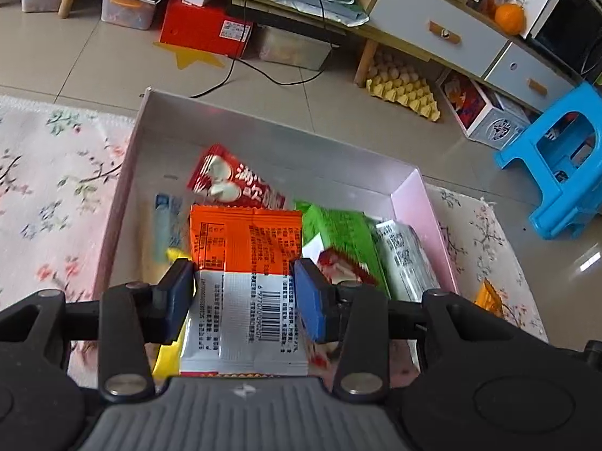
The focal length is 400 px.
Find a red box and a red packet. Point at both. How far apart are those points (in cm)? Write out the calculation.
Red box: at (204, 20), depth ≈ 94.4 cm
Red packet: at (233, 180), depth ≈ 27.5 cm
Difference in the image plane ≈ 40.2 cm
Depth difference = 94.4 − 27.5 = 66.9 cm
Straight-line distance = √(difference in the image plane² + depth difference²) = √(40.2² + 66.9²) = 78.0 cm
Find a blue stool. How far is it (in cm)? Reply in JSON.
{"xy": [569, 159], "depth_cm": 118.2}
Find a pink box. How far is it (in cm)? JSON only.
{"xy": [425, 208], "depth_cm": 32.0}
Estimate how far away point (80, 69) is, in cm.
83.7
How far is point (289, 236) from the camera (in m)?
0.14
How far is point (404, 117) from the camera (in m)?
1.14
